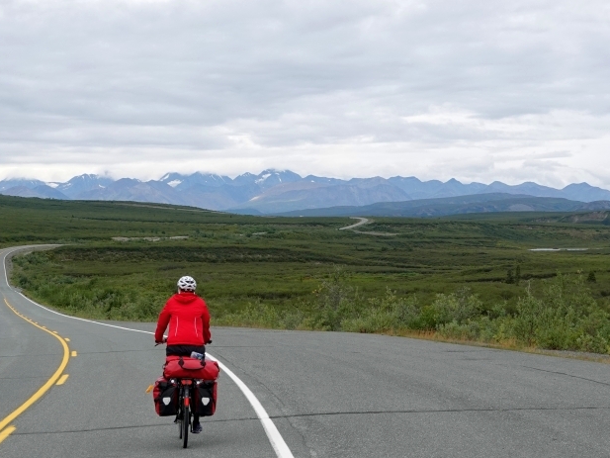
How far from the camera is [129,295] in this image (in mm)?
51316

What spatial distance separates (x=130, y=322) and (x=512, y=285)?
39434 mm

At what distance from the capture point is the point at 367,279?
79.6 meters

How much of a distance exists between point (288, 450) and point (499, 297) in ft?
158

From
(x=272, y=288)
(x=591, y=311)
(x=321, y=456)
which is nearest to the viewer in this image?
(x=321, y=456)

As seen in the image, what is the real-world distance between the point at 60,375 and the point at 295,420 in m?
7.16

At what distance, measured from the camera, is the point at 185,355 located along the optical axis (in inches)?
348

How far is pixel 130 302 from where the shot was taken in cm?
4750

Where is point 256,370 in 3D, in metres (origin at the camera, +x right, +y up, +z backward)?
(-0.87, -2.56, -13.87)

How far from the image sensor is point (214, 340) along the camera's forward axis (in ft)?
68.1

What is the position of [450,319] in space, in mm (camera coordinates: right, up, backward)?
(4962, -3076, -25523)

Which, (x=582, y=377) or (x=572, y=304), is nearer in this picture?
(x=582, y=377)

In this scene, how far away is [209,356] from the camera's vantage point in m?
16.2

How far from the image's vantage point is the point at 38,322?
36094 millimetres

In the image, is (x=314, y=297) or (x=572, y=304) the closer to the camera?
(x=572, y=304)

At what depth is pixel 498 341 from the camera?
19381mm

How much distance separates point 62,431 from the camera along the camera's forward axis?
889 cm

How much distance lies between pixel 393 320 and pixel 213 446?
61.2 ft

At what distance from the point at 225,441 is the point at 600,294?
5360 cm

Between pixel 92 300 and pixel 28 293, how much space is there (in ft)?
70.3

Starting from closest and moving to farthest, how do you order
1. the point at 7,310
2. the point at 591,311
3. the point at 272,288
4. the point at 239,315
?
the point at 591,311 → the point at 239,315 → the point at 7,310 → the point at 272,288

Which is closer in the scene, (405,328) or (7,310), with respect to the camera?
(405,328)

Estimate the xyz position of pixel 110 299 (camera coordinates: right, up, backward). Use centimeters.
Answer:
(-1267, -459, -5088)
